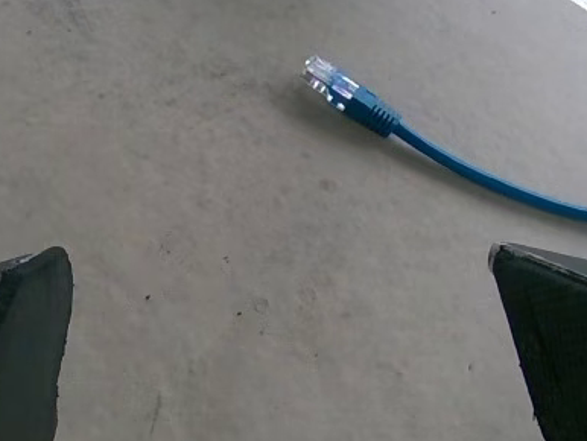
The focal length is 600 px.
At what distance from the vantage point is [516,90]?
0.258 metres

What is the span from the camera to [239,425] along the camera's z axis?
16.1cm

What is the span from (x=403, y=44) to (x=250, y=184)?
100 millimetres

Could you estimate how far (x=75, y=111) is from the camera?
195 mm

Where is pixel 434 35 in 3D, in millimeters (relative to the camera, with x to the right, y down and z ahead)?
(59, -78, 260)

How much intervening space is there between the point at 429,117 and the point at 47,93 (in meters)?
0.140

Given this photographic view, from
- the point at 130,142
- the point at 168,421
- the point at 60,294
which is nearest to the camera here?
the point at 60,294

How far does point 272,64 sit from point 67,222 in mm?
99

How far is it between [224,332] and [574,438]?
105mm

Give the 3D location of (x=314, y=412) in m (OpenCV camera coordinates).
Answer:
(0.005, 0.053, 0.169)

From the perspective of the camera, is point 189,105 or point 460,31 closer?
point 189,105

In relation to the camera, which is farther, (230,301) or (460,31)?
(460,31)

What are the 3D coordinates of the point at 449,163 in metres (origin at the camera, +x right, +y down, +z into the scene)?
(0.055, -0.020, 0.221)

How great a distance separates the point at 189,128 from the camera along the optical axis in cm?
20.2

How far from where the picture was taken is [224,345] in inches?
6.73

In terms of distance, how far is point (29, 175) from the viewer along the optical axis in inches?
7.09

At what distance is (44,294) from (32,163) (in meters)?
0.113

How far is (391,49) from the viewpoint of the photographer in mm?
247

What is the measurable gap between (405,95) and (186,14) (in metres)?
0.090

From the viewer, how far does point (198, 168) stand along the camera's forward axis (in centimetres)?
19.5

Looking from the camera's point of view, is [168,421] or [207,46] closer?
[168,421]

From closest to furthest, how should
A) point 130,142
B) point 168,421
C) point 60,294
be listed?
point 60,294
point 168,421
point 130,142

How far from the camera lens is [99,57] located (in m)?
0.209
